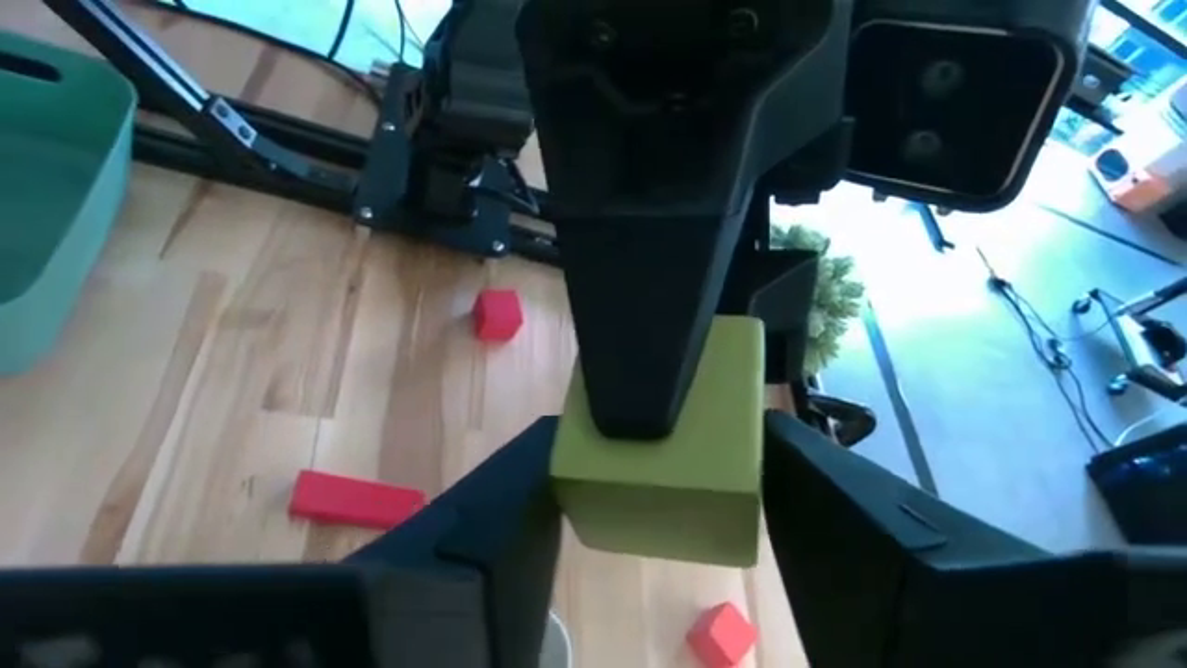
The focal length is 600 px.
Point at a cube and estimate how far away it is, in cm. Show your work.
Location: (496, 305)
Edges: (497, 290), (497, 340)
Apparent span = 340 - 290 = 50 px
Actual span ≈ 4.0 cm
Depth = focal length × actual span / apparent span = 600 × 4.0 / 50 = 48.0 cm
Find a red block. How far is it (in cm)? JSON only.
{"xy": [336, 500], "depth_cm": 35.8}
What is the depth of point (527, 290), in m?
0.525
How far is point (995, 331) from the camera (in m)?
2.662
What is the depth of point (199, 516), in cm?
33.5
